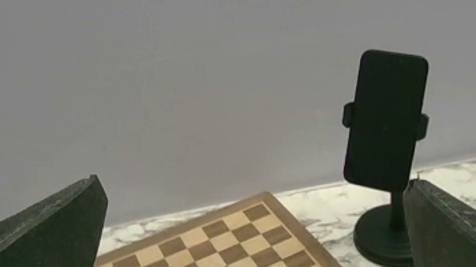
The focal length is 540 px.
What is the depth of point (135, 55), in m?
0.689
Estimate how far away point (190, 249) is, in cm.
68.7
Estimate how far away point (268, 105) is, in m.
0.751
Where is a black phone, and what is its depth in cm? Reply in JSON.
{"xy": [383, 119], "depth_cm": 55.5}
